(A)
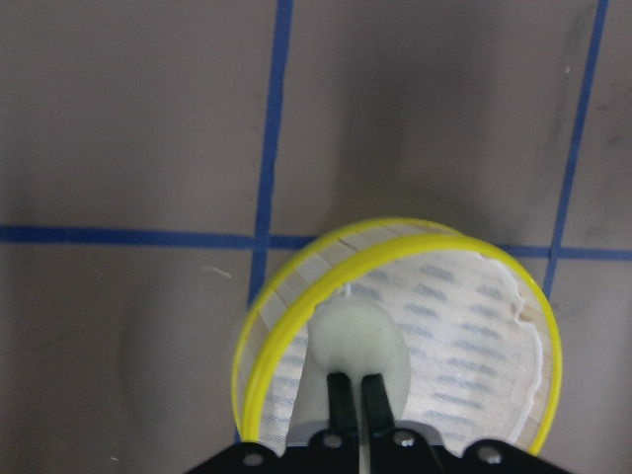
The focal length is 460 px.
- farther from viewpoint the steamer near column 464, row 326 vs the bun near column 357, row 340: the steamer
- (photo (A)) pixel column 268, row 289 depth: 28.2 centimetres
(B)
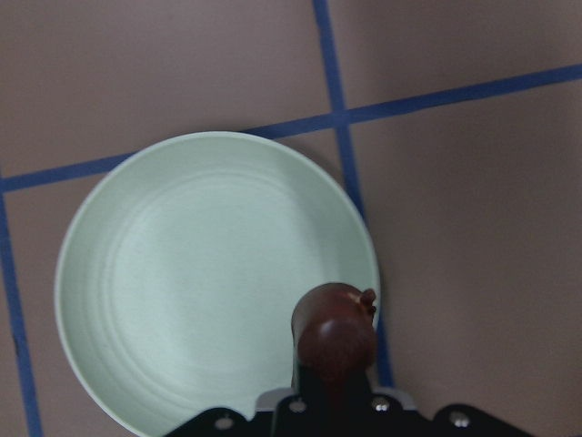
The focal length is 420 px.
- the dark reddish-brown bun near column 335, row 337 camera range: 13.7 centimetres
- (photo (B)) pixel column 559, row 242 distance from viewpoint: 27.6 centimetres
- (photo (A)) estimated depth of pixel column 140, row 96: 27.7 centimetres
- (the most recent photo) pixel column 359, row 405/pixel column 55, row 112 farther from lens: pixel column 55, row 112
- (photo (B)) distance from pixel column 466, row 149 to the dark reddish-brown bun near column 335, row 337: 19.3 centimetres
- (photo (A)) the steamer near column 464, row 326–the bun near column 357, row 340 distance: 19.0 centimetres
